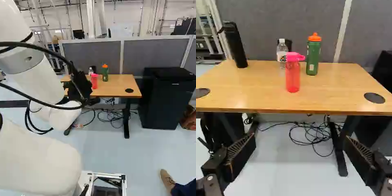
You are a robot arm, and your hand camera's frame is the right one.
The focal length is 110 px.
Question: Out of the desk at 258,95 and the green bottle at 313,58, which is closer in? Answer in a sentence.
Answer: The nearer to the camera, of the desk at 258,95 and the green bottle at 313,58, is the desk.

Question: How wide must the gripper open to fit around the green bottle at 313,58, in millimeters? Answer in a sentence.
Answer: The width across the green bottle at 313,58 works out to 70mm.

